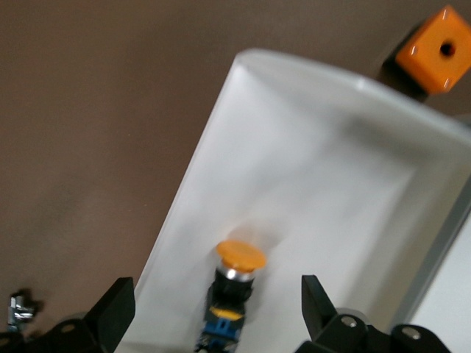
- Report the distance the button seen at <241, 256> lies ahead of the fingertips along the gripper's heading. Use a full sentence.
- The forward distance from the fingertips along the gripper's pointing direction to the button seen at <241, 256> is 2.7 in.
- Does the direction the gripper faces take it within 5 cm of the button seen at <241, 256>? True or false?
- True
